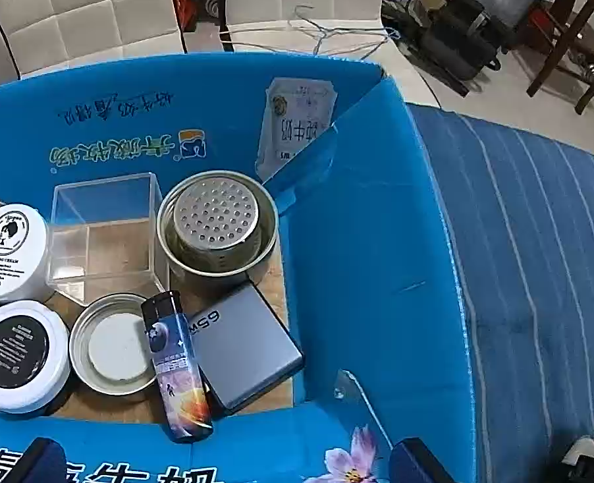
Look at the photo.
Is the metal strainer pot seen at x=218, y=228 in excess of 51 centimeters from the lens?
No
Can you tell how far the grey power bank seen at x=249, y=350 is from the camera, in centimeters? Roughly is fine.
21 centimeters from the camera.
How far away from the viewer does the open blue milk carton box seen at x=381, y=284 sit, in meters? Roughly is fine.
Estimated at 0.20 meters.
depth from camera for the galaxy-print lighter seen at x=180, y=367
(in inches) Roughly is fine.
Its depth is about 8 inches.
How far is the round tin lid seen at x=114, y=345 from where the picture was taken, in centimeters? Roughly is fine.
Approximately 22 centimeters.
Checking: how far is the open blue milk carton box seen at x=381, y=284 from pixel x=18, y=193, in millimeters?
Roughly 253 millimeters in a straight line.
